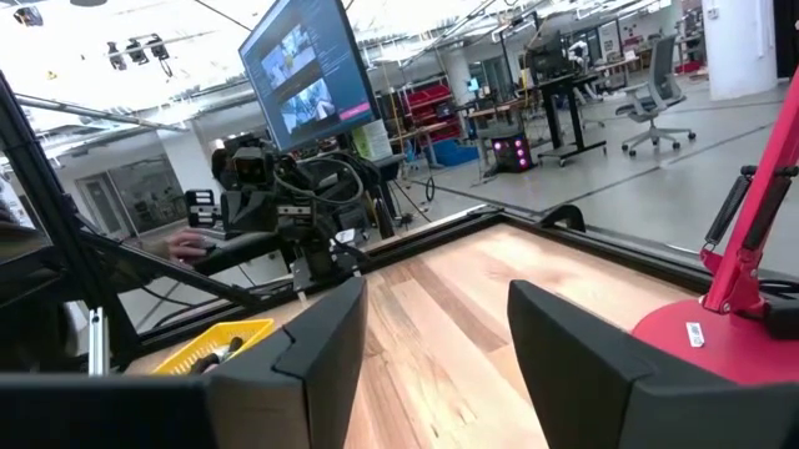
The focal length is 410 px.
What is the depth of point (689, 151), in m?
4.10
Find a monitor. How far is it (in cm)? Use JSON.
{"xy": [297, 51], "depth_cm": 121.4}
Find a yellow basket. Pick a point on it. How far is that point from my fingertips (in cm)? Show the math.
Where the fingertips would meet: at (439, 296), depth ≈ 10.9 cm
Yellow basket: at (254, 329), depth ≈ 55.1 cm
Ahead = object depth - fingertip depth = 55.1 - 10.9 = 44.2 cm
Right of the fingertips ≈ -21.1 cm
Down from the fingertips ≈ 12.2 cm
Distance = √(ahead² + right² + down²) = √(44.2² + (-21.1)² + 12.2²) = 50.5 cm
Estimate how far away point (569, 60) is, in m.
4.82
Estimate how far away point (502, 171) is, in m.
5.55
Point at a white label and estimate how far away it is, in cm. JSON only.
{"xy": [694, 329], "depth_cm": 32.8}
